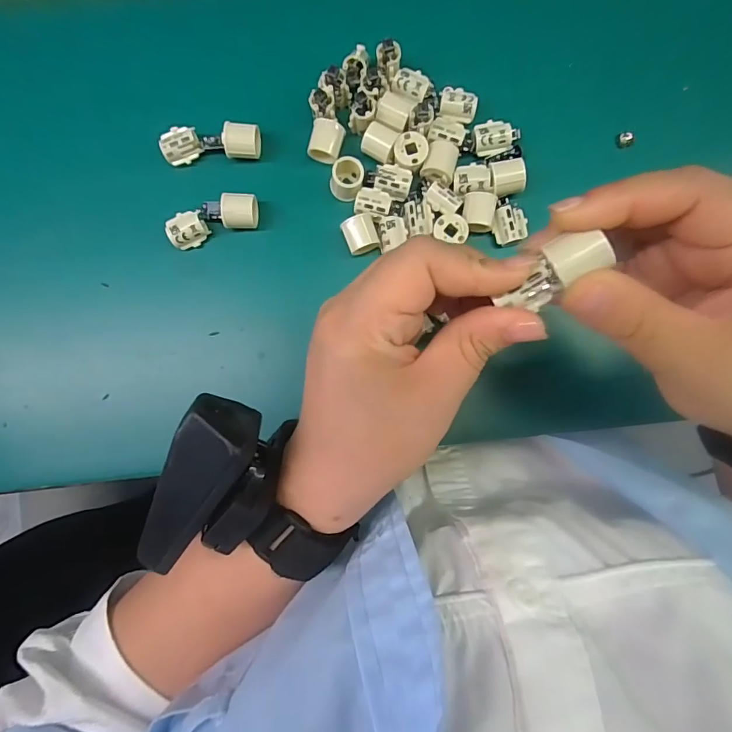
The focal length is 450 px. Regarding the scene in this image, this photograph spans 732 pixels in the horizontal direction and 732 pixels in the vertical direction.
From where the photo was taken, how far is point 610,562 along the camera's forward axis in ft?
0.54

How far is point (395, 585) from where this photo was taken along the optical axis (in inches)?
6.22

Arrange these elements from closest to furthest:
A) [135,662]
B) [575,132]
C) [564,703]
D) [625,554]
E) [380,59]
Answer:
1. [564,703]
2. [625,554]
3. [135,662]
4. [380,59]
5. [575,132]

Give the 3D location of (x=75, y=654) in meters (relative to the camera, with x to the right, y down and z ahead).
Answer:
(-0.145, 0.144, 0.222)

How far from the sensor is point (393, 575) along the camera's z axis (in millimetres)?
162

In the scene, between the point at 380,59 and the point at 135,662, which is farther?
the point at 380,59

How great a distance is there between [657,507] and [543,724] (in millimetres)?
102

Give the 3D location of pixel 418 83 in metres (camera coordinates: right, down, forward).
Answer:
(0.031, -0.169, 0.267)

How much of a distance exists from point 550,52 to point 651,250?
0.21 meters

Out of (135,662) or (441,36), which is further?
(441,36)

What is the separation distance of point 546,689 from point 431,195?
23.9cm

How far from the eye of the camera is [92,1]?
31.0cm

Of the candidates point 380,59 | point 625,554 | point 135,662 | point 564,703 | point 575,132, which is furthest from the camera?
point 575,132

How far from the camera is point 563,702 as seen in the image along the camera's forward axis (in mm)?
136

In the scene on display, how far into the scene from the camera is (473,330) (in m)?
0.16

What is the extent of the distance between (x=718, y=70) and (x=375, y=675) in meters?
0.39

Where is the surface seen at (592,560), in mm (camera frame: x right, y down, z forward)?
(85, 73, 167)

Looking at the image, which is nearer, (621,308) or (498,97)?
(621,308)

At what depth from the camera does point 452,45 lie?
12.75 inches

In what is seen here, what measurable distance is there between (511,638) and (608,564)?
0.168 ft

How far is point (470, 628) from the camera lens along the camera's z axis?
0.485ft

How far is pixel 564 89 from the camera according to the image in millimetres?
305

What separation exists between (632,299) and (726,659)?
0.373ft
